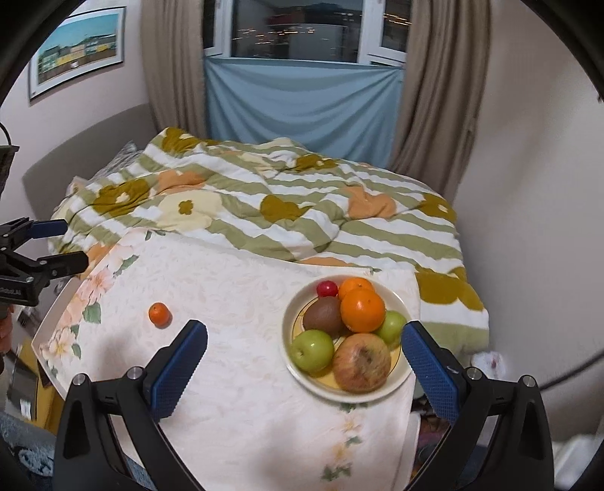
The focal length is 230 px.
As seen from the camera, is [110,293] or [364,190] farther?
[364,190]

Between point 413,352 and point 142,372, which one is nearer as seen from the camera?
point 142,372

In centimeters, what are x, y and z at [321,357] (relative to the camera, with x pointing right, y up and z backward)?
(2.2, -11.4, -24.9)

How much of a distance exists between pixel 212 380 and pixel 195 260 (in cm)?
23.1

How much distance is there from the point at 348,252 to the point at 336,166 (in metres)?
0.590

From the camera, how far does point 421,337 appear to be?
8.8 centimetres

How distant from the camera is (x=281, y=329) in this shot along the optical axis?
0.291 m

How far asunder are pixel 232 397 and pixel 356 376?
160 millimetres

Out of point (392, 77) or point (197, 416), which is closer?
point (197, 416)

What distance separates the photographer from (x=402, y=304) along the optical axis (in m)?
0.327

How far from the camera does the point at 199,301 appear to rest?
13.72 inches

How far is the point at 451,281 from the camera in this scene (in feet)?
1.686

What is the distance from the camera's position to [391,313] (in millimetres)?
293

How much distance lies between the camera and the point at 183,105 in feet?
3.833

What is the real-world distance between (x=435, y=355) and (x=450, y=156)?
1.423 metres

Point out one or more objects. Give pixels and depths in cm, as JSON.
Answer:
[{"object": "brown kiwi", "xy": [323, 315], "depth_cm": 29.9}, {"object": "reddish-yellow apple", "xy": [362, 361], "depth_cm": 23.1}, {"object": "small red fruit", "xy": [327, 289], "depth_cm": 33.5}]

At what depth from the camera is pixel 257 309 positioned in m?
0.348

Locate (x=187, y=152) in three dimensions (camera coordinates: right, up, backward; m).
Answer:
(-0.568, 0.523, -0.950)
